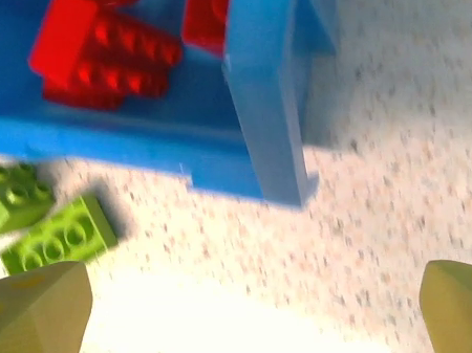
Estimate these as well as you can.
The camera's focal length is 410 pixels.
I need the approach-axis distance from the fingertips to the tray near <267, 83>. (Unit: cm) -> Roughly 0.6 centimeters ahead of the tips.
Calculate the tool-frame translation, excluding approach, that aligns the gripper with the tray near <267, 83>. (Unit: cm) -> The gripper should go 0.2 centimeters to the right and 4.5 centimeters up.
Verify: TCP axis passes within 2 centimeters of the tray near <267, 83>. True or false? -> false
